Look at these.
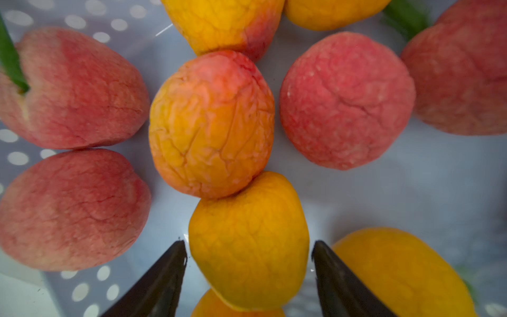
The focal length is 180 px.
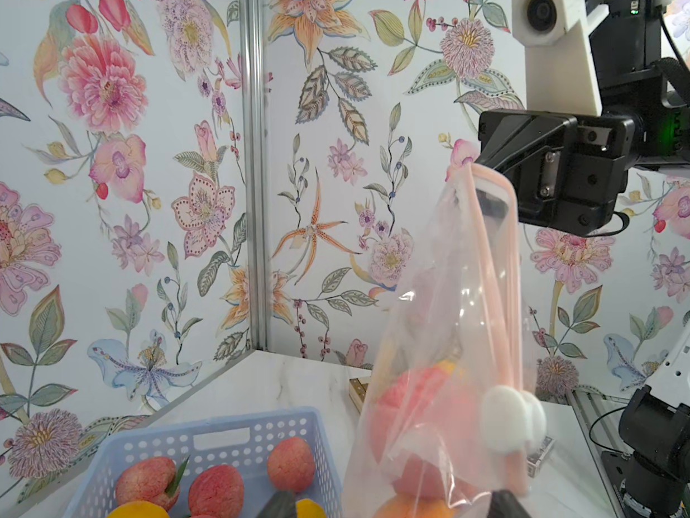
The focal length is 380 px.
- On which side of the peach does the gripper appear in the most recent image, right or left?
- Right
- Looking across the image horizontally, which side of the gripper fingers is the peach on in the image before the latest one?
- Left
